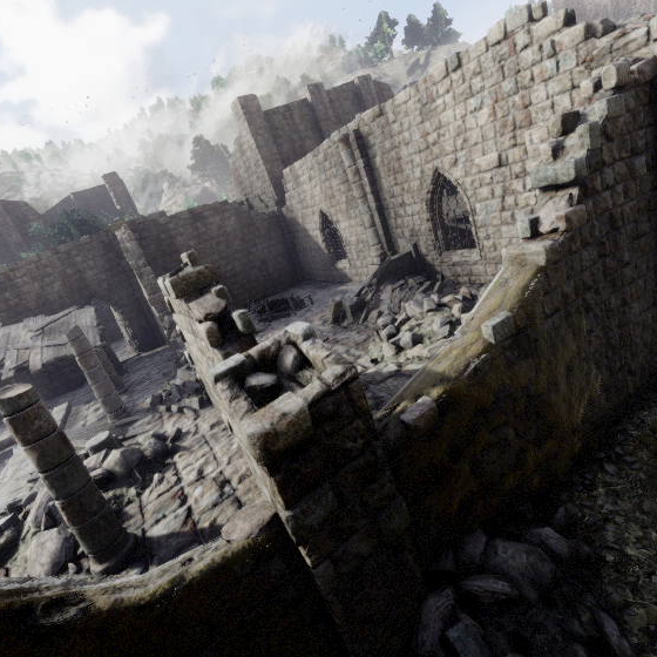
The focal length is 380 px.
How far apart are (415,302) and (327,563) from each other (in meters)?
8.24

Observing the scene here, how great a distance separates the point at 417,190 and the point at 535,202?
4478mm

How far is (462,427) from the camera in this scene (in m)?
5.87

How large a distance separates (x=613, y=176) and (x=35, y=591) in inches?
413

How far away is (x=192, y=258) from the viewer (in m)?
6.79

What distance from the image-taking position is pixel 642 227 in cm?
784

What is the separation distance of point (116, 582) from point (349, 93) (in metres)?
29.6

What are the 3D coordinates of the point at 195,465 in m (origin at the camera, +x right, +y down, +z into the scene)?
(-2.96, 3.01, 8.37)

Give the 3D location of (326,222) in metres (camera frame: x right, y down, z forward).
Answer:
(-0.10, -5.89, 20.50)

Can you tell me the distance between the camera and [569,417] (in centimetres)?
715

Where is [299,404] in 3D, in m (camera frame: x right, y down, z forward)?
(-0.30, 0.77, 3.91)

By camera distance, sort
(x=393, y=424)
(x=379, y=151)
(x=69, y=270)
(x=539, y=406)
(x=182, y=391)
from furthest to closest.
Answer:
1. (x=69, y=270)
2. (x=379, y=151)
3. (x=182, y=391)
4. (x=539, y=406)
5. (x=393, y=424)

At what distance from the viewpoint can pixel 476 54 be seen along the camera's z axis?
993 cm

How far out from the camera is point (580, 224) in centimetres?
677

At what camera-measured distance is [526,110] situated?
9627 millimetres

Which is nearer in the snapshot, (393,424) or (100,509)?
(393,424)

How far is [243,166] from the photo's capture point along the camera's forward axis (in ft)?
86.0

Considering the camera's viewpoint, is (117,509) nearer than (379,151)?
Yes

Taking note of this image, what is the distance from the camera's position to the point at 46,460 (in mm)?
5597

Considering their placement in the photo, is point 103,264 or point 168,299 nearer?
point 168,299

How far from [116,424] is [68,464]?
21.2ft

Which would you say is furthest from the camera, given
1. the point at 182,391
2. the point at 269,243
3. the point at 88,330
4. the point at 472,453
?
the point at 269,243

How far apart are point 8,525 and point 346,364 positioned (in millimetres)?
8638
